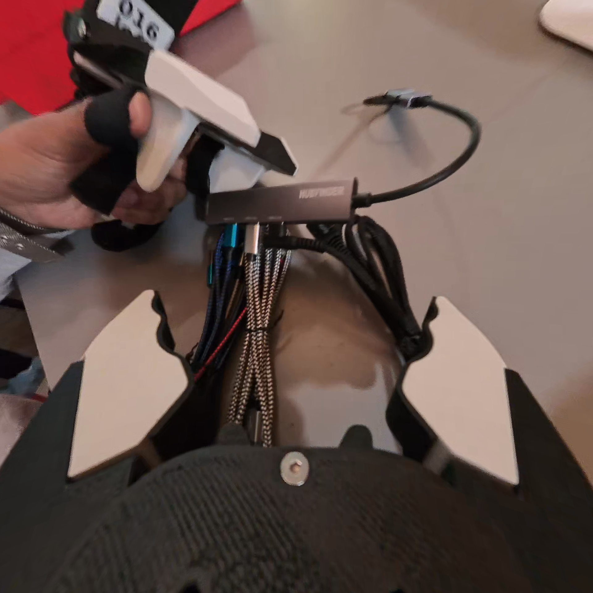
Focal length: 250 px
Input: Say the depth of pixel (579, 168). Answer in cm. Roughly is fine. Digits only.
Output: 17
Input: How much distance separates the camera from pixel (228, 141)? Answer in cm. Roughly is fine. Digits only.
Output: 16
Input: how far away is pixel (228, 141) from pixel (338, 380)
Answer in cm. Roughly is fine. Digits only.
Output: 16
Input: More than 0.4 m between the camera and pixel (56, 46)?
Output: No
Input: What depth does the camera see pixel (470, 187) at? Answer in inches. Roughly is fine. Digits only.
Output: 7
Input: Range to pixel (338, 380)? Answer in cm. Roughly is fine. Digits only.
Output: 15
